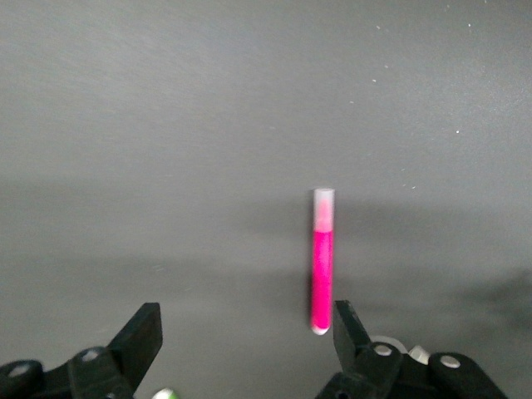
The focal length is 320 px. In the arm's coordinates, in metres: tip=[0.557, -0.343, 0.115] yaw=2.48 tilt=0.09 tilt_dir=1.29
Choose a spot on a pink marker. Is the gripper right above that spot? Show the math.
Pink marker: at (324, 195)
Spot straight below the gripper: (252, 249)
Offset right in the picture ≈ 0.062 m
Offset up in the picture ≈ 0.047 m
Picture right, in the arm's axes = (cos(yaw), sin(yaw)) = (cos(2.48), sin(2.48)) = (-0.789, 0.614)
Picture up, in the arm's axes = (-sin(yaw), cos(yaw)) = (-0.614, -0.789)
Move = offset right × picture right + offset up × picture up = 0.062 × (-0.789, 0.614) + 0.047 × (-0.614, -0.789) = (-0.078, 0.001) m
Goal = tip + move = (0.557, -0.343) + (-0.078, 0.001) = (0.479, -0.342) m
Distance to move = √((-0.078)² + 0.001²) = 0.078 m
Lined up (within 0.02 m)? 0.078 ≥ 0.02, so no
